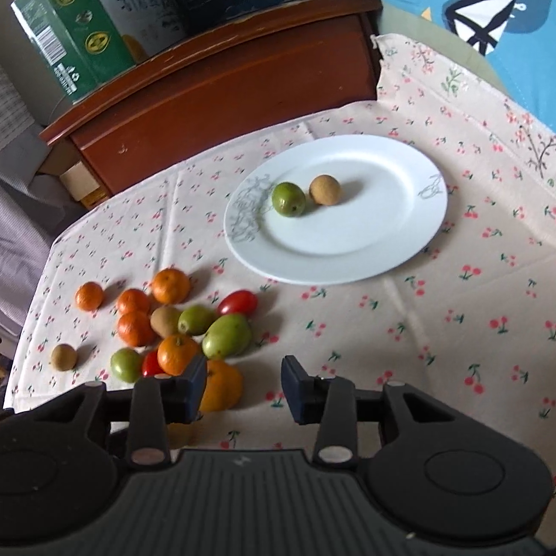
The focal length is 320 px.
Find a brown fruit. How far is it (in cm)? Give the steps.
Pixel: (325, 189)
Edges: (308, 188), (342, 192)
Size in pixels = √((342 − 308)² + (192 − 188)²) = 34 px
True size ≈ 2.9 cm
Distance = focal length × true size / size in pixels = 320 × 2.9 / 34 = 27.3 cm
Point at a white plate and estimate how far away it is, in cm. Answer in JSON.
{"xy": [335, 261], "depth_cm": 22.5}
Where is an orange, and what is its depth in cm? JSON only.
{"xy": [223, 387], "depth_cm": 18.5}
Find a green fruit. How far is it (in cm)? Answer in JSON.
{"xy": [288, 199], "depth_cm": 26.4}
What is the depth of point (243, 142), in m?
0.408
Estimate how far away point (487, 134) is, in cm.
18.8
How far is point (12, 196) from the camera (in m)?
0.496
